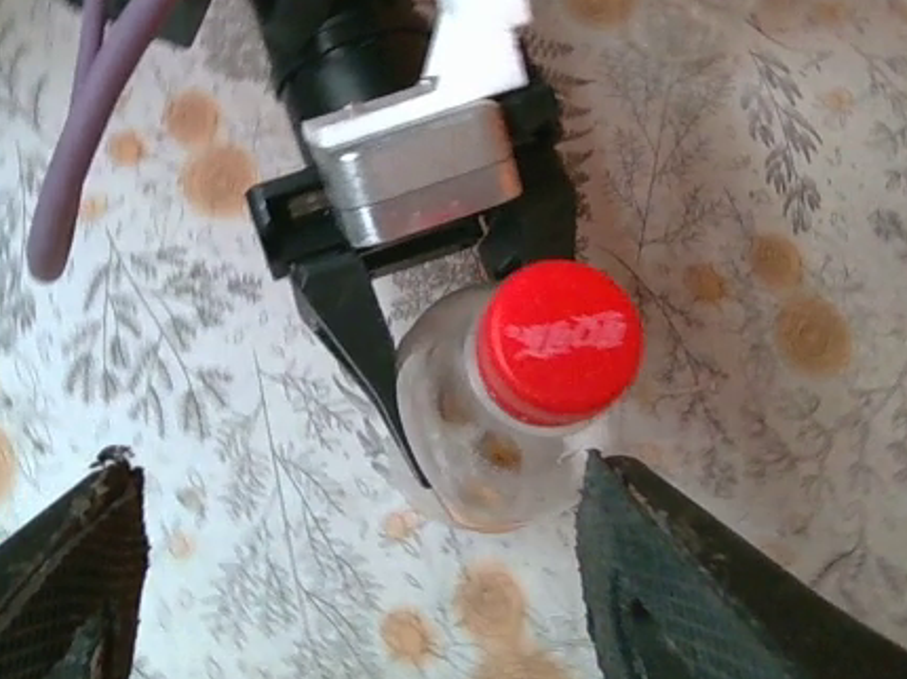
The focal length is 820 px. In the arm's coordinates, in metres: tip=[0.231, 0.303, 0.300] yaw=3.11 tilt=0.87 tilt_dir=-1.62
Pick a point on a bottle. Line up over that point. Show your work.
Bottle: at (481, 450)
Where the gripper would land: (345, 556)
Error right in the image ≈ 0.036 m
Error up in the image ≈ 0.023 m
Image right, in the arm's axes = (cos(yaw), sin(yaw)) = (cos(3.11), sin(3.11)) = (-1.000, 0.032)
Image up, in the arm's axes = (-sin(yaw), cos(yaw)) = (-0.032, -1.000)
Move = error right × image right + error up × image up = 0.036 × (-1.000, 0.032) + 0.023 × (-0.032, -1.000) = (-0.037, -0.022) m
New position = tip + move = (0.231, 0.303) + (-0.037, -0.022) = (0.194, 0.281) m
Distance to move = √((-0.037)² + (-0.022)²) = 0.043 m
Lined up to begin with (within 0.02 m)? 0.043 ≥ 0.02, so no
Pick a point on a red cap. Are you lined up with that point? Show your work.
Red cap: at (562, 340)
Where the gripper would land: (345, 556)
Error right in the image ≈ 0.038 m
Error up in the image ≈ 0.030 m
Image right, in the arm's axes = (cos(yaw), sin(yaw)) = (cos(3.11), sin(3.11)) = (-1.000, 0.032)
Image up, in the arm's axes = (-sin(yaw), cos(yaw)) = (-0.032, -1.000)
Move = error right × image right + error up × image up = 0.038 × (-1.000, 0.032) + 0.030 × (-0.032, -1.000) = (-0.039, -0.029) m
New position = tip + move = (0.231, 0.303) + (-0.039, -0.029) = (0.192, 0.274) m
Distance to move = √((-0.039)² + (-0.029)²) = 0.049 m
Lined up (within 0.02 m)? 0.049 ≥ 0.02, so no
